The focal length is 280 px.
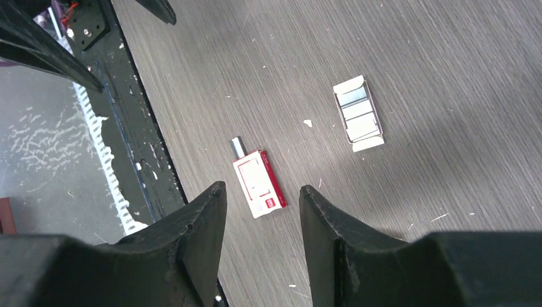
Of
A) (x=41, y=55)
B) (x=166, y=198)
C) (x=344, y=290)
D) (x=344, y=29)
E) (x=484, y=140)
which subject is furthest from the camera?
(x=166, y=198)

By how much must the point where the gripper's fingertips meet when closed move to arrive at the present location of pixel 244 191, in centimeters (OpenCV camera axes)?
(-2.3, 2.1, 16.6)

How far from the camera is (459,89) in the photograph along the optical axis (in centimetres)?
24.0

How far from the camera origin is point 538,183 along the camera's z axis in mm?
222

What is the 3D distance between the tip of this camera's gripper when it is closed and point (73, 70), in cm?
15.9

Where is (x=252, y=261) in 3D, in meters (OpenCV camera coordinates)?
(-0.019, 0.126, 0.334)

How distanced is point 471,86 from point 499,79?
0.020 m

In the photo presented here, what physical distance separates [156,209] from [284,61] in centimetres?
26.7

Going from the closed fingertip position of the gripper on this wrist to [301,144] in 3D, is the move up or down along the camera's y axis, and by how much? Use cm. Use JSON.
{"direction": "up", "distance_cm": 3.2}

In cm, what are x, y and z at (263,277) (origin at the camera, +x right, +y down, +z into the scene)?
(-0.5, 14.4, 32.9)

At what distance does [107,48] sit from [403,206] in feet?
1.487

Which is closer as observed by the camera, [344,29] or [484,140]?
[484,140]

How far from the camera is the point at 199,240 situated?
0.089 meters

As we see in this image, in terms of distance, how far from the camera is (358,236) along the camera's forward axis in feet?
0.250

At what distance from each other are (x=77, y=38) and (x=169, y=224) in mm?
485

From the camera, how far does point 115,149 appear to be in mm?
417

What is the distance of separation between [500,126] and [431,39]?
0.095 m

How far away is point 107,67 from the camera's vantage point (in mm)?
416

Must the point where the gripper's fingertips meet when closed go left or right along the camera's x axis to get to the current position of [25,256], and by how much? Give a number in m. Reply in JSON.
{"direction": "left", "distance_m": 0.026}

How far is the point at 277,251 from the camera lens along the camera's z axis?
1.049ft

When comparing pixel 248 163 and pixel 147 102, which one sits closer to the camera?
pixel 248 163

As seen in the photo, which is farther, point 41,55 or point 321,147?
point 321,147

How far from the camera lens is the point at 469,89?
0.778ft

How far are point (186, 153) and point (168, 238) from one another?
11.96 inches

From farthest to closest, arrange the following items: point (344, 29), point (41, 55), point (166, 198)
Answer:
point (166, 198), point (344, 29), point (41, 55)

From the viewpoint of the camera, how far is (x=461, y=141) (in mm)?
241

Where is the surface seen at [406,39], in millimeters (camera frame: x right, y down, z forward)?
(129, -109, 255)
